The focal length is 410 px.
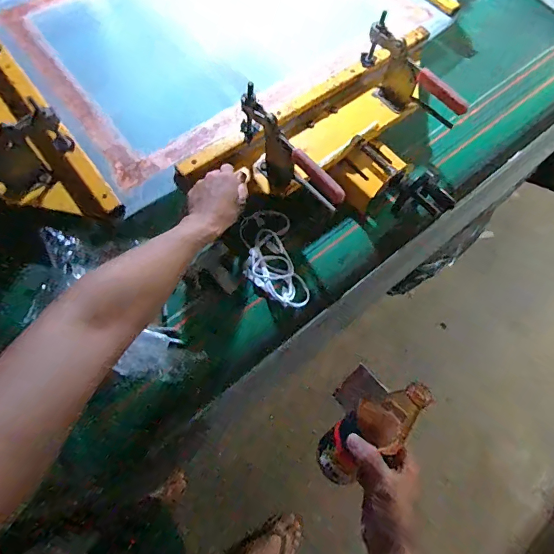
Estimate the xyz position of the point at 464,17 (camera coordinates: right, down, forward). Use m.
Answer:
(0.442, -0.612, 0.924)

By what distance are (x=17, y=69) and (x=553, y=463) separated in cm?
194.9

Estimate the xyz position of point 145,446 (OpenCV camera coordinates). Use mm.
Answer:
(-188, 242, 607)

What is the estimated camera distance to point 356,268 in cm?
72.7

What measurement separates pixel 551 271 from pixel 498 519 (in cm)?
102.7

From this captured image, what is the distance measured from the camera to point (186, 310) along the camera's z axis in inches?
26.41

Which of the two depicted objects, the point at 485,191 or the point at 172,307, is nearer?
the point at 172,307

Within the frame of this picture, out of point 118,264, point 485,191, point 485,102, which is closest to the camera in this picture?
point 118,264

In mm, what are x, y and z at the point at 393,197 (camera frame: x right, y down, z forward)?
(201, -138, 696)

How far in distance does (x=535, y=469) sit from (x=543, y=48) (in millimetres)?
1407

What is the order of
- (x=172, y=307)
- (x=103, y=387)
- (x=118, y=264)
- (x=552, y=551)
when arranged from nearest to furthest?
(x=118, y=264)
(x=103, y=387)
(x=172, y=307)
(x=552, y=551)

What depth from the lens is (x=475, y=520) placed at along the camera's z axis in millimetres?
1579

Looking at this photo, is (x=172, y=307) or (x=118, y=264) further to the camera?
(x=172, y=307)

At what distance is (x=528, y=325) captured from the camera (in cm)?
182.3

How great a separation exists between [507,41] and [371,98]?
0.42 m

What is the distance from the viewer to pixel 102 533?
56.5cm

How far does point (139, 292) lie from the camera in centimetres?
45.4

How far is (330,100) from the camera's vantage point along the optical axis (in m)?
0.77

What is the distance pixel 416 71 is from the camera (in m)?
0.69

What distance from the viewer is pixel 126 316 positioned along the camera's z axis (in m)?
0.43

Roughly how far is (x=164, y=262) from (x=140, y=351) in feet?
0.62

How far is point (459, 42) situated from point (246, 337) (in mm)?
832

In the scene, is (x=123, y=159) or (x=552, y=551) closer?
(x=123, y=159)
